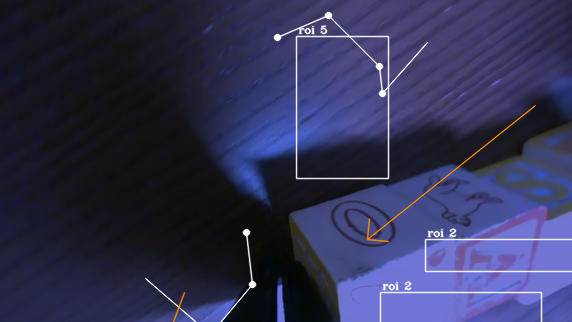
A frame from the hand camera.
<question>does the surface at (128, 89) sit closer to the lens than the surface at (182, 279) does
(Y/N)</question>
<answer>Y</answer>
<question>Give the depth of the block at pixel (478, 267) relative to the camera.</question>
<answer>Around 8.1 cm.</answer>
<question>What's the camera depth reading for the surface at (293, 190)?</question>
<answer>The depth is 8.7 cm.</answer>
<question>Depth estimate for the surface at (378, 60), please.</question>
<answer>I'd estimate 8.3 cm.</answer>
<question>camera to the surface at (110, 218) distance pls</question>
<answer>7.3 cm from the camera.</answer>
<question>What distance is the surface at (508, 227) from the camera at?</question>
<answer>7.9 cm.</answer>
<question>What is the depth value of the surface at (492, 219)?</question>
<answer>7.9 cm from the camera.</answer>
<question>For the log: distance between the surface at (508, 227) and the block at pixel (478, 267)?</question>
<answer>I get 1.3 cm.</answer>
